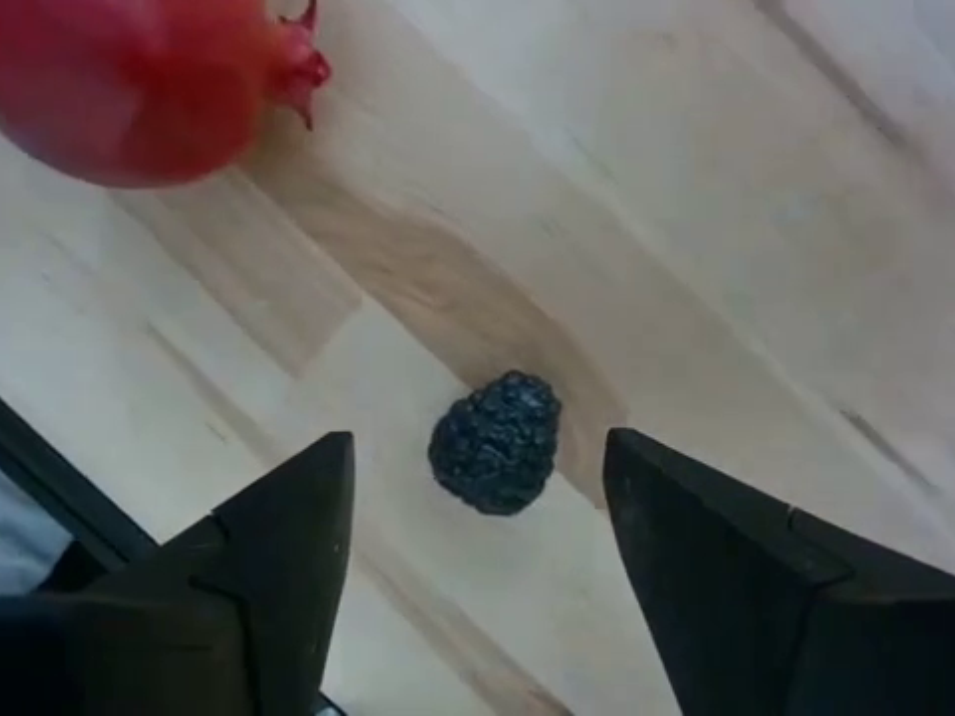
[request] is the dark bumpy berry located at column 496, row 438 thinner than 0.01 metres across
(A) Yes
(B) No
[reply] B
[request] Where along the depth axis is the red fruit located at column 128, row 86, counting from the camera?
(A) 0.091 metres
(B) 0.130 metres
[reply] A
